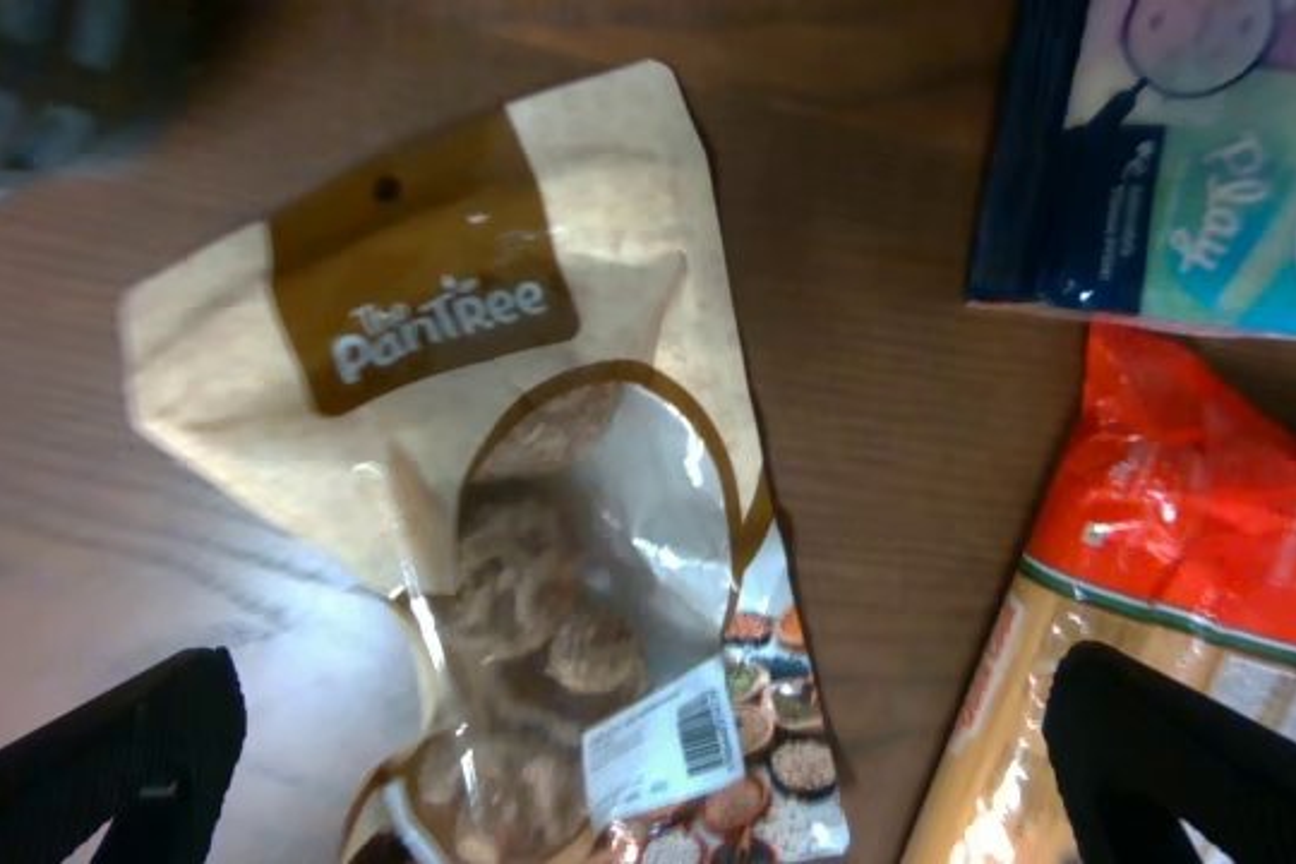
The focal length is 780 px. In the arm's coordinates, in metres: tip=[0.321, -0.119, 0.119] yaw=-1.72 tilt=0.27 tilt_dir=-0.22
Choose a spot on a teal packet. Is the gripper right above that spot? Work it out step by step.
Teal packet: pixel (1201, 207)
Where the gripper would land: (634, 478)
Offset right in the image: about 0.115 m
Offset up in the image: about 0.070 m
Image right, in the arm's axes = (cos(yaw), sin(yaw)) = (cos(-1.72), sin(-1.72)) = (-0.149, -0.989)
Image up, in the arm's axes = (-sin(yaw), cos(yaw)) = (0.989, -0.149)
Move = offset right * image right + offset up * image up = 0.115 * (-0.149, -0.989) + 0.070 * (0.989, -0.149) = (0.052, -0.124) m
New position = tip + move = (0.321, -0.119) + (0.052, -0.124) = (0.373, -0.243) m
Length of the move = sqrt(0.052^2 + (-0.124)^2) = 0.134 m
Lined up (within 0.02 m)? 0.134 >= 0.02, so no
